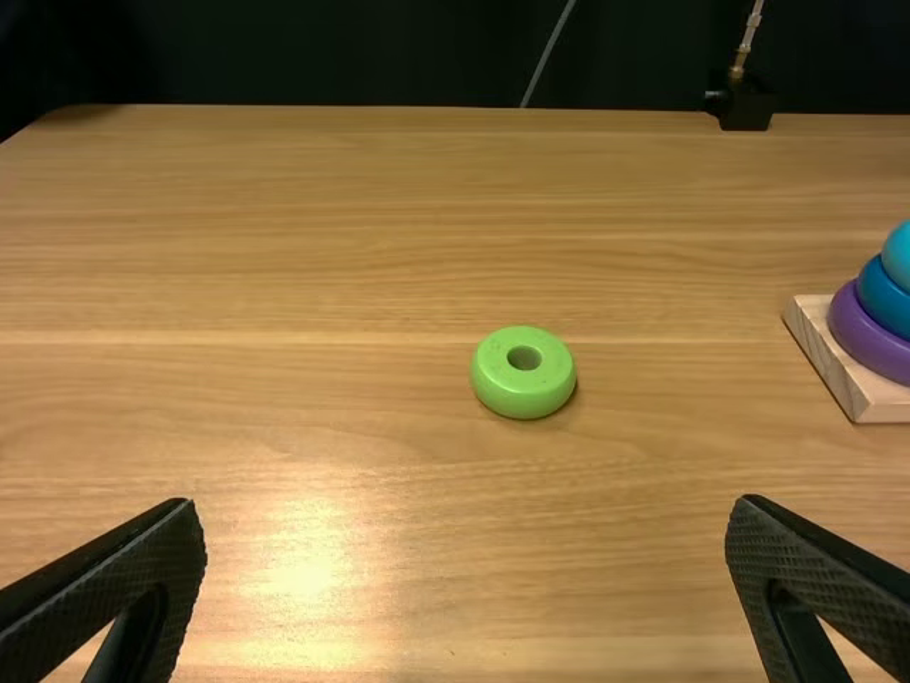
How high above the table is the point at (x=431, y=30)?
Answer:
It's 6.8 cm up.
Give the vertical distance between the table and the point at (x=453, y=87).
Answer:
It's 1.6 cm up.
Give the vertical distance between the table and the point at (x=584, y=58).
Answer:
It's 4.4 cm up.
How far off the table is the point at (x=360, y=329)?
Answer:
Its height is 0.0 cm.
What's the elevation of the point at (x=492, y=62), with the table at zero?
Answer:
It's 4.0 cm up.
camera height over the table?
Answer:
The camera is at 21.2 cm.
